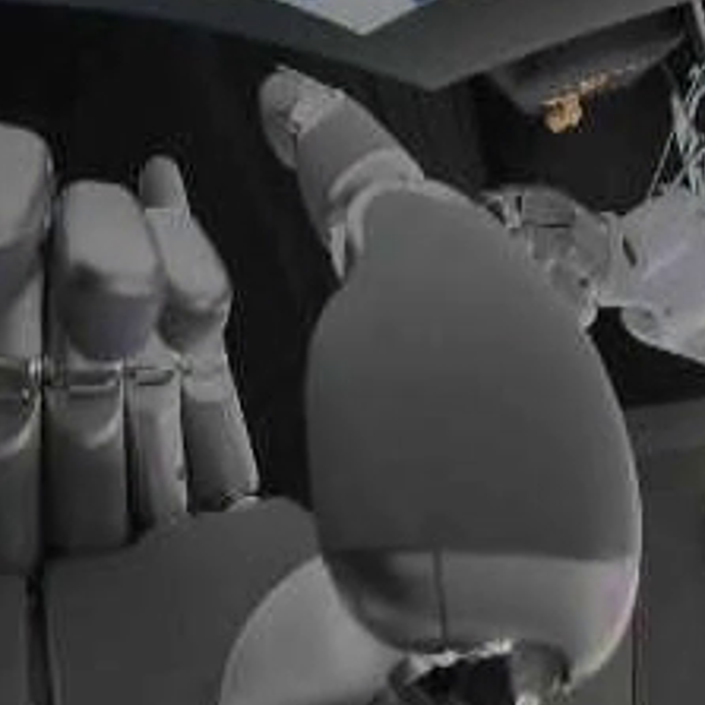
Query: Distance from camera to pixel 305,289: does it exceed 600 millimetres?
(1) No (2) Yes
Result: 2
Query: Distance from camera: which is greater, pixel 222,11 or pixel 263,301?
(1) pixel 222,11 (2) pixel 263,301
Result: 2
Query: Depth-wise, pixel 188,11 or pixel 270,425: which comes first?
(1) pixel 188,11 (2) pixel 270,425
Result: 1
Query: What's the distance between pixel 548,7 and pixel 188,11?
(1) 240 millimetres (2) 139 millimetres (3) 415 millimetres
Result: 3
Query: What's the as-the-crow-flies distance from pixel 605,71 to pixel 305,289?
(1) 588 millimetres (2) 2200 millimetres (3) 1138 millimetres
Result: 3
